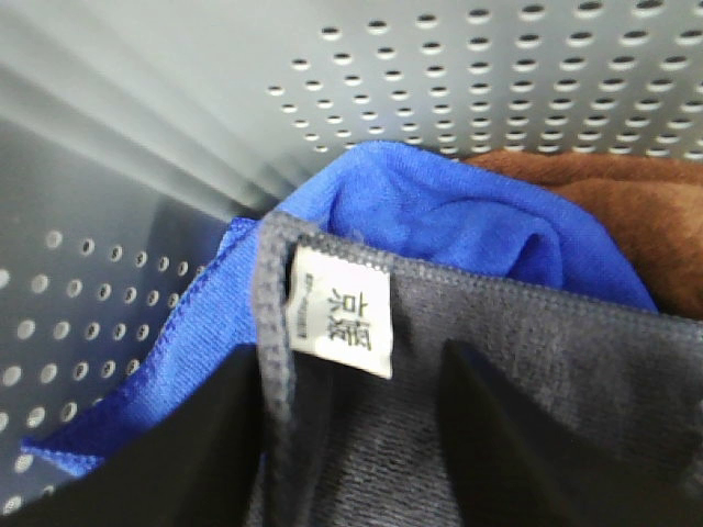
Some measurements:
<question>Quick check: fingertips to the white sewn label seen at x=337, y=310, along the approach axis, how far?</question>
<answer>Approximately 0.9 cm.</answer>
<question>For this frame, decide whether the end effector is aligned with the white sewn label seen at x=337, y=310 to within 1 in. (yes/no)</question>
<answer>yes</answer>
